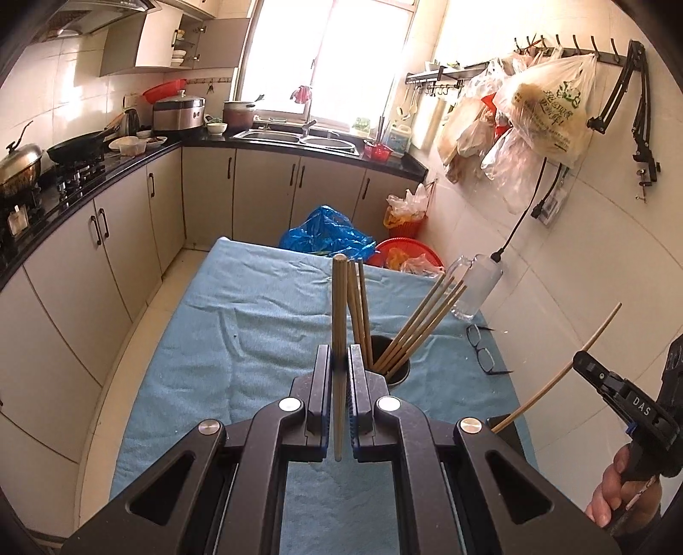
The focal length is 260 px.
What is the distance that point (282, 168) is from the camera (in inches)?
51.58

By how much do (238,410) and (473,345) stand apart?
1.616 ft

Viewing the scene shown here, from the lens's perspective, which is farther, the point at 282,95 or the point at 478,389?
the point at 282,95

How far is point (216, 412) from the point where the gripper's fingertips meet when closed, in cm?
28.2

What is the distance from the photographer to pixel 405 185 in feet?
4.575

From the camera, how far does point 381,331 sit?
1.650 ft

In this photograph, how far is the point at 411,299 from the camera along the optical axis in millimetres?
604

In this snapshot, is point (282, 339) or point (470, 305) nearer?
point (282, 339)

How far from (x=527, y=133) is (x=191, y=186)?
1628 millimetres

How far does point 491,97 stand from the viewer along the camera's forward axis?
58.5cm

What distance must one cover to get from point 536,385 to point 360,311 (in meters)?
0.569

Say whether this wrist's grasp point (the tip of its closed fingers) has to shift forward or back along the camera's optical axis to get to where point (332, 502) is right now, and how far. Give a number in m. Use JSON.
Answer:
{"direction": "forward", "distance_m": 0.118}

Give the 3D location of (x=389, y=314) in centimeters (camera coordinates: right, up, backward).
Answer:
(10.6, -6.3, -54.5)

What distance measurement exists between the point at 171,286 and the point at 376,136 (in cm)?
166.1

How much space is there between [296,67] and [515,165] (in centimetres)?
165.4

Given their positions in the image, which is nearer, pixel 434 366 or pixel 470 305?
pixel 434 366

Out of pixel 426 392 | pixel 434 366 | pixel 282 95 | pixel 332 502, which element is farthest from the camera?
pixel 282 95

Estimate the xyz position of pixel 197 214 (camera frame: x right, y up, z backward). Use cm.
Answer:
(-89.8, 44.6, -144.7)

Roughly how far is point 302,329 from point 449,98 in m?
1.380

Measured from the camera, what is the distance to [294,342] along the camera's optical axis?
17.16 inches

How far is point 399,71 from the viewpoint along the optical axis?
4.407 ft

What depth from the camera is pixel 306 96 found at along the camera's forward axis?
1.307m

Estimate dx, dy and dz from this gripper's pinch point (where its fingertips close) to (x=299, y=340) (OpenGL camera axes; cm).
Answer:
(-6.9, -6.1, -31.0)

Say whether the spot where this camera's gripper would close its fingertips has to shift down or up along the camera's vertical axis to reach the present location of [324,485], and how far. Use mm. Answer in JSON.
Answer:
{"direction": "down", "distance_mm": 224}

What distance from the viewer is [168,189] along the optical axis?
116.4 centimetres

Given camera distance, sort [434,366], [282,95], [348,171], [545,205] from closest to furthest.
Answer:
[434,366]
[545,205]
[348,171]
[282,95]

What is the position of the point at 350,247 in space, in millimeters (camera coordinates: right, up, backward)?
(33, 117, -832)
